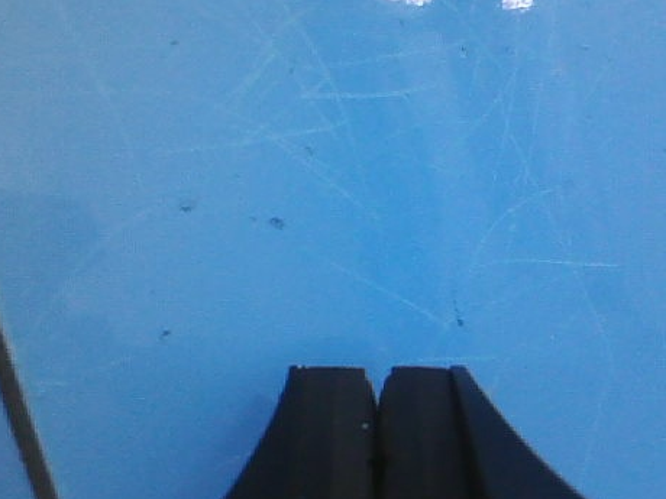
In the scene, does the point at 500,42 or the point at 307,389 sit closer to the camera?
the point at 307,389

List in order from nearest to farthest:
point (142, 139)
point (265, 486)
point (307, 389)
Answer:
point (265, 486)
point (307, 389)
point (142, 139)

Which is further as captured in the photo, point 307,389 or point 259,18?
point 259,18

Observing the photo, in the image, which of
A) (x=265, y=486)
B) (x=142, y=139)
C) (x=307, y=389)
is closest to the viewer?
(x=265, y=486)

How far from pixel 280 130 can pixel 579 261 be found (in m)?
0.066

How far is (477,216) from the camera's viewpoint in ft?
0.468

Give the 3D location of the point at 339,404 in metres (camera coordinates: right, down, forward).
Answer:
(0.001, 0.021, 0.099)

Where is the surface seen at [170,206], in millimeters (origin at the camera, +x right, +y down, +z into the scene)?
(-30, -8, 136)

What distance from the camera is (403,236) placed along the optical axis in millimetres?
141

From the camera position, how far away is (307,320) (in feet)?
0.455

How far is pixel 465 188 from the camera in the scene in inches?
5.59

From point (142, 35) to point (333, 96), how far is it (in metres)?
0.037

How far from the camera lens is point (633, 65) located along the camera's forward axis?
5.67 inches

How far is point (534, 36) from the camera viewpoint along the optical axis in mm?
142

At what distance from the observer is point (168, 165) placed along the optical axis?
0.443ft

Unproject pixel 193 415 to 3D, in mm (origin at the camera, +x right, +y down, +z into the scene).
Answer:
(-26, 31, 137)

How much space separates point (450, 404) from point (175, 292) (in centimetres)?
6.0

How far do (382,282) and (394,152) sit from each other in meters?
0.026

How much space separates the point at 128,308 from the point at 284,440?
55mm

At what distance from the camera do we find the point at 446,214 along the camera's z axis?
0.142 m

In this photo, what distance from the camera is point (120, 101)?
0.134 metres

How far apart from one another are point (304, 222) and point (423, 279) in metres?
0.026
